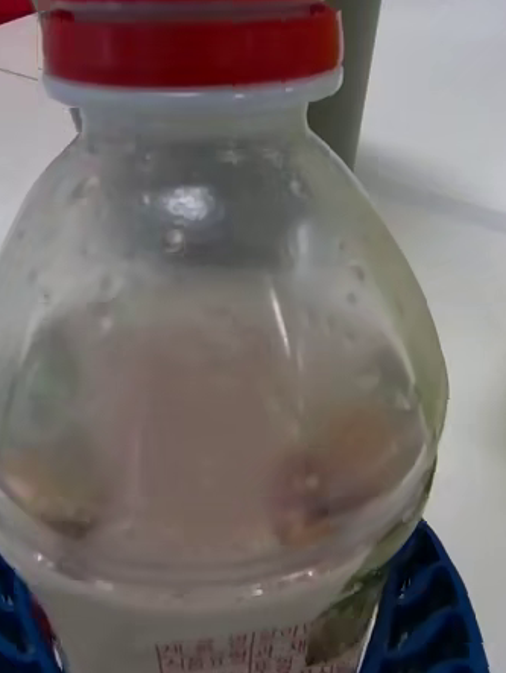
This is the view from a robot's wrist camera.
Tell me which of the spot at pixel (x=430, y=198) and the spot at pixel (x=417, y=11) is more distant from the lens. Answer: Looks like the spot at pixel (x=417, y=11).
What's the camera's distance to the spot at pixel (x=503, y=398) (metres)? Answer: Around 0.278 m.
From this vantage point, how far off is the spot at pixel (x=497, y=260) (metres)? Answer: That's 0.354 m.
please estimate depth for the spot at pixel (x=490, y=631)
In metres, please. Answer: About 0.206 m.
If I'm looking through this camera, how far away is the spot at pixel (x=20, y=18) (metres)? Answer: Roughly 0.820 m.
How far into the scene is the spot at pixel (x=476, y=186), counting from the camera (metres)? Answer: It's about 0.417 m away.
The spot at pixel (x=490, y=631) to the spot at pixel (x=476, y=186), how far (metres)? Answer: Roughly 0.300 m.
